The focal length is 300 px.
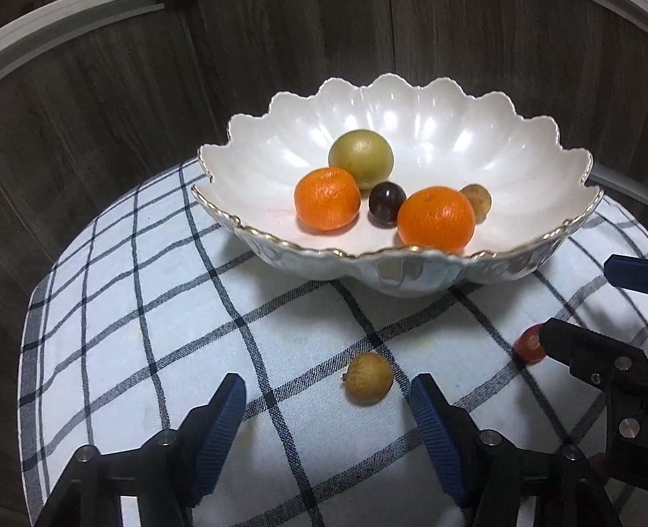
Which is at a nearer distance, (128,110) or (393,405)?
(393,405)

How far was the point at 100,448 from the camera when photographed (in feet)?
0.38

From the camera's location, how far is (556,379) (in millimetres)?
116

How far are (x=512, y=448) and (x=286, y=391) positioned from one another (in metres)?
0.11

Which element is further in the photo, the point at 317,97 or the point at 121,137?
the point at 121,137

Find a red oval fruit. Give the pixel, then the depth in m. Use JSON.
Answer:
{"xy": [528, 345], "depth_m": 0.124}

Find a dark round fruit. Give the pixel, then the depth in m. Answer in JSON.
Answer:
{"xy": [386, 203], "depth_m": 0.191}

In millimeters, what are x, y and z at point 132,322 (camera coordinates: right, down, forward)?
(-137, 38, 182)

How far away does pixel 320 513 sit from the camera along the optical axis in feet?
0.31

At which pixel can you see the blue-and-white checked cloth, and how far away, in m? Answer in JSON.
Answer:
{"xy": [135, 310], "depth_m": 0.190}

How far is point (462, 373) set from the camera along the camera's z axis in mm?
133

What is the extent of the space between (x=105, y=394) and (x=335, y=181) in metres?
0.20

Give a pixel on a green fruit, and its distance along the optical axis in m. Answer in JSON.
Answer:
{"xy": [362, 157], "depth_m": 0.204}

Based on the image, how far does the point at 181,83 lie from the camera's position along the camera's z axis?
472 millimetres

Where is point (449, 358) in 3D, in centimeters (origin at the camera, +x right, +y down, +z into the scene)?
(6.5, 4.7, 14.0)

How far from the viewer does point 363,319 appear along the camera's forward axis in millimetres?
164

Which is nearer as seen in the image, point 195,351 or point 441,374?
point 441,374

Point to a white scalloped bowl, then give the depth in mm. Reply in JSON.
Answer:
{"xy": [518, 152], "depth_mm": 216}

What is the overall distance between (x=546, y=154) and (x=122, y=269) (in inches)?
14.66

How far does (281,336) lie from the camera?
16.3cm

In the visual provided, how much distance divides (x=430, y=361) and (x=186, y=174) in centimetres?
33.0

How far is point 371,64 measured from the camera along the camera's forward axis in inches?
16.70
